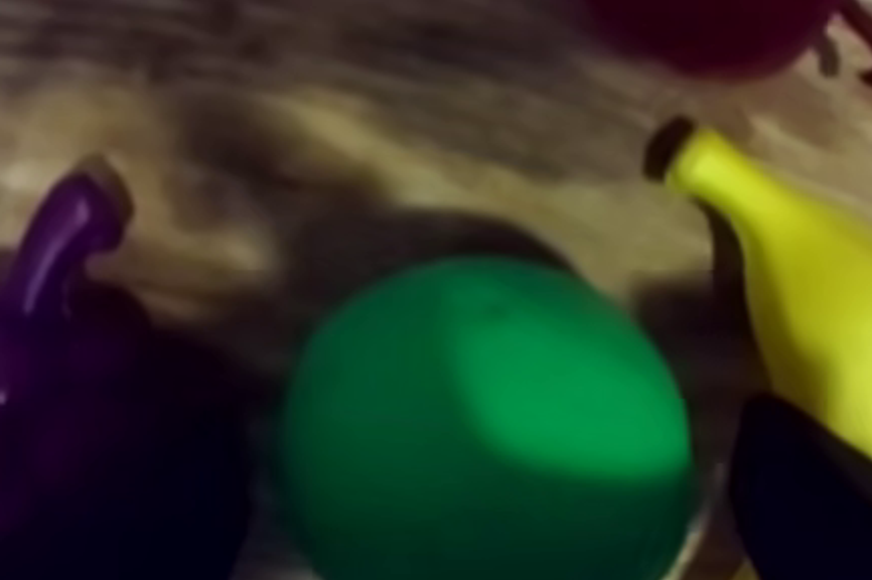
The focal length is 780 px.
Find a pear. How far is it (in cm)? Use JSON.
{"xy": [482, 440], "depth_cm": 10.3}
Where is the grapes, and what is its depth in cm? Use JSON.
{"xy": [19, 429], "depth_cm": 11.1}
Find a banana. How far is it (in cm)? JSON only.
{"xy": [822, 307], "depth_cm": 12.9}
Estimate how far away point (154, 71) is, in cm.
13.8
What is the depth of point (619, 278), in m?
0.153
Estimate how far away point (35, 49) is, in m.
0.134
